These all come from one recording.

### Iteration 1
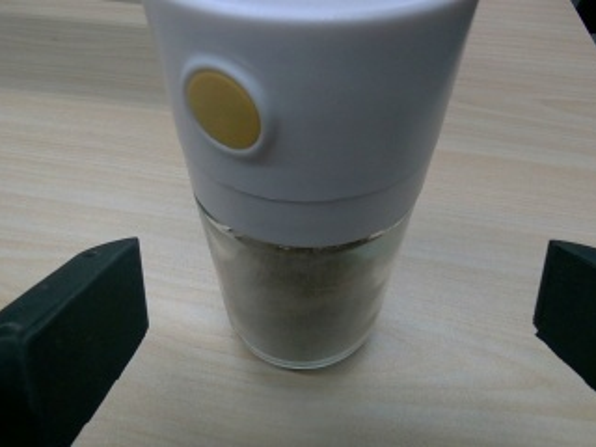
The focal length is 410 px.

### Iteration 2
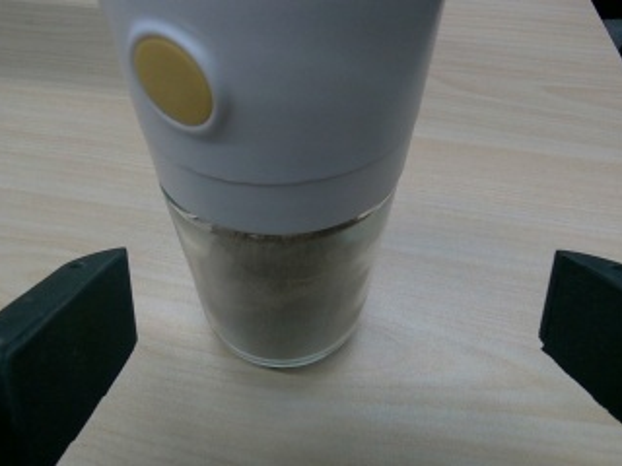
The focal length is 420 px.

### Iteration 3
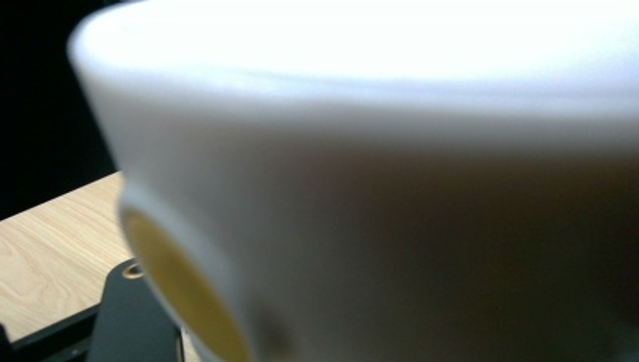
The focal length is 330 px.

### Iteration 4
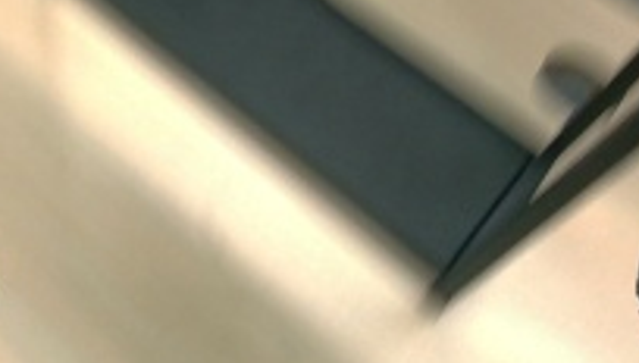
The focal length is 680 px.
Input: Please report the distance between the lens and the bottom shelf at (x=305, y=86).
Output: about 16.1 inches
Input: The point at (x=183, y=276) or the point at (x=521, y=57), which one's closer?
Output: the point at (x=183, y=276)
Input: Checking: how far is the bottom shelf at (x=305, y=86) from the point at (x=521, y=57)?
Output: about 5.8 inches
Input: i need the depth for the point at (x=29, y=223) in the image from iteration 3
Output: about 16.6 inches
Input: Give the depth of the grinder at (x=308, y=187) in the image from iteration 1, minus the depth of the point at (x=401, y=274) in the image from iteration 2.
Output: -4.2 inches
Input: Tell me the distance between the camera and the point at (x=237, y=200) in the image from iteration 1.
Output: about 3.3 inches
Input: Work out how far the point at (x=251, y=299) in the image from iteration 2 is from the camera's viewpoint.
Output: about 4.5 inches
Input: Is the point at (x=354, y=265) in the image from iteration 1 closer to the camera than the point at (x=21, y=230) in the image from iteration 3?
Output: yes
